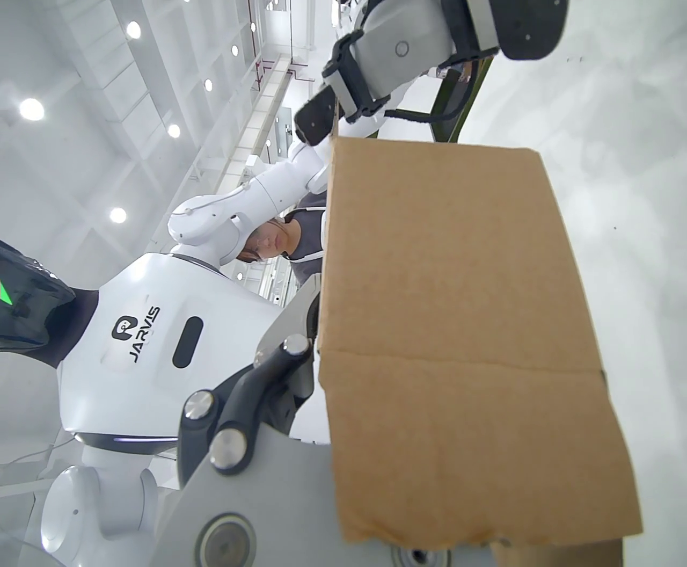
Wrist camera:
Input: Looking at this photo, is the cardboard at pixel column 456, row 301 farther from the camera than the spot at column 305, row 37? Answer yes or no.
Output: No.
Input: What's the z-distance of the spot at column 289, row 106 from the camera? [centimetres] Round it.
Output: 651 cm.
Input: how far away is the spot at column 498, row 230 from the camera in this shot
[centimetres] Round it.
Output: 8 cm.
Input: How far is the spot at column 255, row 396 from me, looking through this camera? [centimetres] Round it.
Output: 7 cm.
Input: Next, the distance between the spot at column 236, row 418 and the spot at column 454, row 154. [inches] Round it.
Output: 4 in.
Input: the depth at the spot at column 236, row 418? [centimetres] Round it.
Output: 6 cm.
